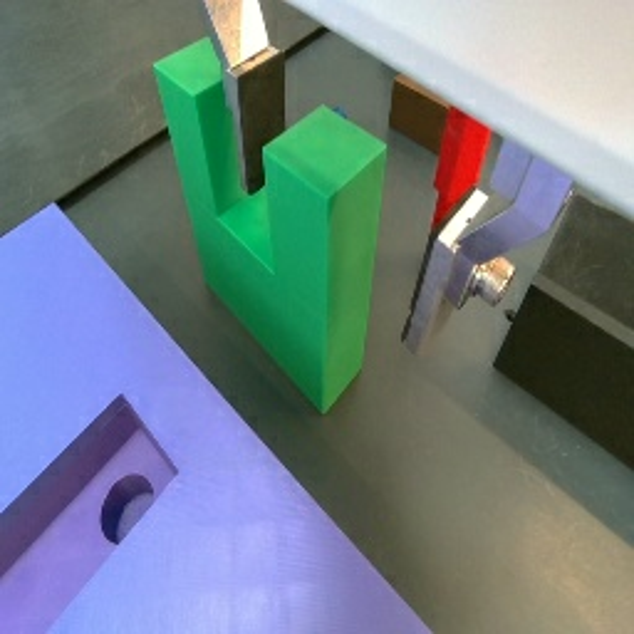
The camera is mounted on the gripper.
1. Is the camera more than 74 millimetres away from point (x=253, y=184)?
Yes
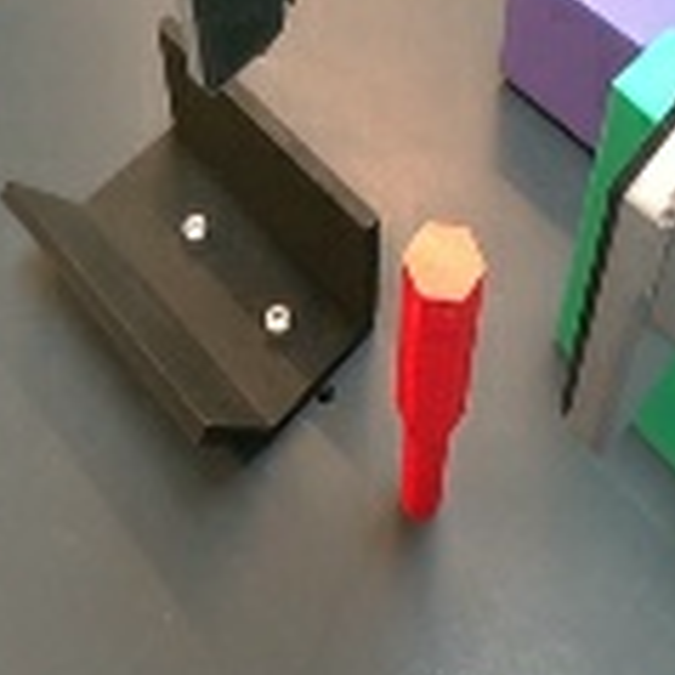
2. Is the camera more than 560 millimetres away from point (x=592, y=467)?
No
